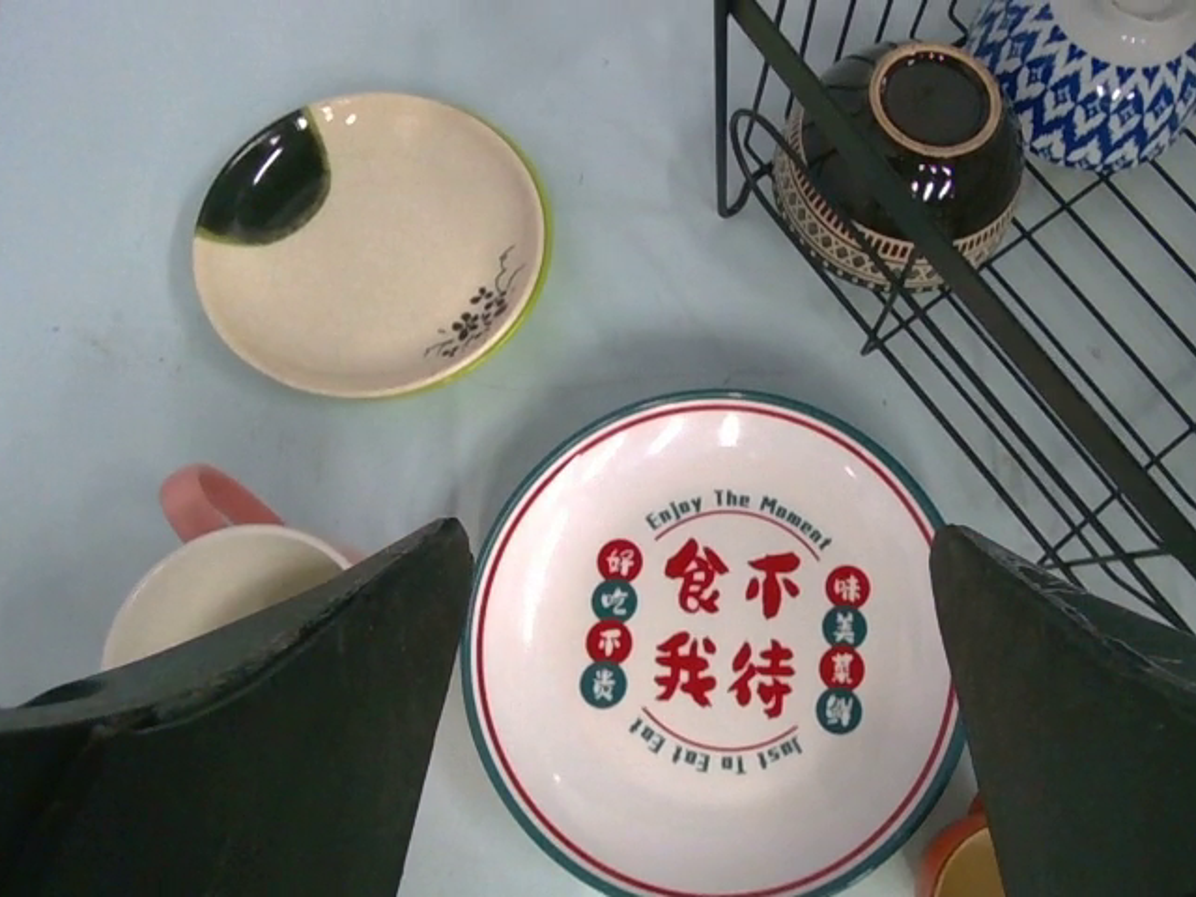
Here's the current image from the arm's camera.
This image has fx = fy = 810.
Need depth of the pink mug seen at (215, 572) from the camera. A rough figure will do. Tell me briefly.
Somewhere near 10 in.
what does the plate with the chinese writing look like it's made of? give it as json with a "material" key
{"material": "glazed ceramic"}
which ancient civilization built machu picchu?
machu picchu was built by the inca.
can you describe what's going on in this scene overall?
some dishes are laid out on a pale blue surface, including a cream plate with a dark green patch, a white plate with red chinese characters, and a mug with a pink handle. a black wire rack at the upper right holds upside-down bowls, and part of an orange cup shows at the bottom right. two dark gripper fingers reach in from the bottom corners.
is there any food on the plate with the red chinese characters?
no, that plate is empty.
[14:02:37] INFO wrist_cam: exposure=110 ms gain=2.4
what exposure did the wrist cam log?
110 ms
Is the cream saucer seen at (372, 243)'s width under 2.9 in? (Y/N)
N.
